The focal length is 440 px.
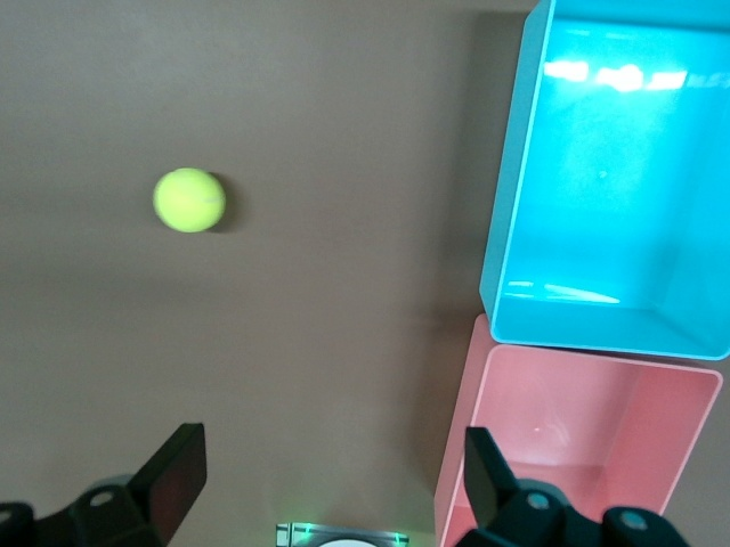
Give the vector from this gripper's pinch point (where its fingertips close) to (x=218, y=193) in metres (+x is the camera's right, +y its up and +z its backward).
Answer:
(-0.146, 0.146, -0.299)

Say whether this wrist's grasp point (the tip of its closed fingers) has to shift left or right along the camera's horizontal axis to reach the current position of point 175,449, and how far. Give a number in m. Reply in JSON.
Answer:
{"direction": "left", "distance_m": 0.046}

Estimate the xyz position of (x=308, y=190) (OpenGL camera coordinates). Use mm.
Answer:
(-65, 93, -488)

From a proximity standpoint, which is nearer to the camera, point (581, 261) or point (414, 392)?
point (581, 261)

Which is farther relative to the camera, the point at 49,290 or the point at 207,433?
the point at 207,433

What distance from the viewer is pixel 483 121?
1.510ft

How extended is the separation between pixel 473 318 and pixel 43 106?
530 mm

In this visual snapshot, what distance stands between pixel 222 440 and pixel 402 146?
45.0 centimetres

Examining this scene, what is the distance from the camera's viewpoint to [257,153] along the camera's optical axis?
0.48 metres

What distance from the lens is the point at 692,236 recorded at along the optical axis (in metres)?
0.48

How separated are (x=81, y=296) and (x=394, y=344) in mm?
386

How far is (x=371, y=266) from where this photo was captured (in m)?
0.51

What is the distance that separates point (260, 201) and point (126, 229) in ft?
0.54

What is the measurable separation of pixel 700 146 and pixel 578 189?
0.430 feet

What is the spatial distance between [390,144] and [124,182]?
0.979 ft

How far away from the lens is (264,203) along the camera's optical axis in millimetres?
494

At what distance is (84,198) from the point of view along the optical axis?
0.49 m

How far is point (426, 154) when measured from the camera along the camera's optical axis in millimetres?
472

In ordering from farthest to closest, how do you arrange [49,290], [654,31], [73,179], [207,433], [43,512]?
1. [43,512]
2. [207,433]
3. [49,290]
4. [73,179]
5. [654,31]

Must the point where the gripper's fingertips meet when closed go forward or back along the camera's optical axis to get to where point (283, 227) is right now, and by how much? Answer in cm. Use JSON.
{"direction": "forward", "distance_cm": 33.8}

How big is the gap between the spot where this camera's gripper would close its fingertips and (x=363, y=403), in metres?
0.42

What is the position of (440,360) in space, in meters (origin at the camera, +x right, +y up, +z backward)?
(0.091, -0.107, -0.552)

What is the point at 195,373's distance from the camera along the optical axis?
565 millimetres

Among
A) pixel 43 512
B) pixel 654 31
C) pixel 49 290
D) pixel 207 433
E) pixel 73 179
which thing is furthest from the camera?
pixel 43 512

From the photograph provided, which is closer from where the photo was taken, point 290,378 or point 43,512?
point 290,378

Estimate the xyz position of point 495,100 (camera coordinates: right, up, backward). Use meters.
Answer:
(0.132, 0.180, -0.453)

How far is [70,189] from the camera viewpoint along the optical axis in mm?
492
